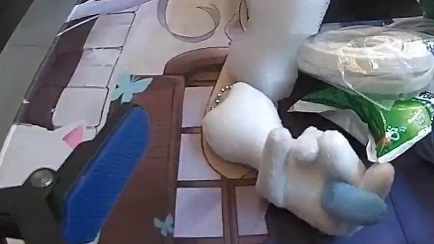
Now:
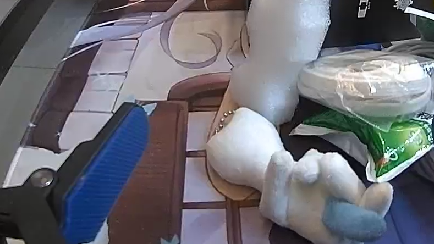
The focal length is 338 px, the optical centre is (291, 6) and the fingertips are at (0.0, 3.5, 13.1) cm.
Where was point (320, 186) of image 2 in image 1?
[319, 166]
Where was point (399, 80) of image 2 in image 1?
[402, 57]
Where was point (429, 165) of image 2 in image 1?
[430, 147]
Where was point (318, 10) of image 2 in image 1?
out of view
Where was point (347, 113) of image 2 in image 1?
[348, 90]
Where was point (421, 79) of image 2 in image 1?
[424, 56]
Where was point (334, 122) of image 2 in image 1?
[334, 99]
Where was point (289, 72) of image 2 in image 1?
[289, 46]
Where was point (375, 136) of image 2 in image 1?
[377, 114]
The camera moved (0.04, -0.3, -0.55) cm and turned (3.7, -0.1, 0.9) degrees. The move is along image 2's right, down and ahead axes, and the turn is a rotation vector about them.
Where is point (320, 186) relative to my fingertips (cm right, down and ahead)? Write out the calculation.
Same point in image 1: (319, 166)
Lens distortion: too large to triangulate
Depth by eye ≈ 12.1 cm
Right of the camera ≈ 1.1 cm
Down from the camera ≈ 7.2 cm
Offset = (right, down, depth) − fingertips = (1.1, 7.2, 12.1) − (0.0, 3.5, 13.1) = (1.1, 3.7, -1.0) cm
Between the fingers? no
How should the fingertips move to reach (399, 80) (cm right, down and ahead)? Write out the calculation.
Same point in image 1: (402, 57)
Lens distortion: small
Corrected for the turn = (402, 57) rotated by (-3.7, 0.1, -0.9) degrees = (405, 78)
Disparity in x = 405 − 399 = 6 px, too small to triangulate
Depth by eye ≈ 14.9 cm
Right of the camera ≈ 5.0 cm
Down from the camera ≈ 3.4 cm
Offset = (right, down, depth) − fingertips = (5.0, 3.4, 14.9) − (0.0, 3.5, 13.1) = (5.0, -0.1, 1.8) cm
Between the fingers? no
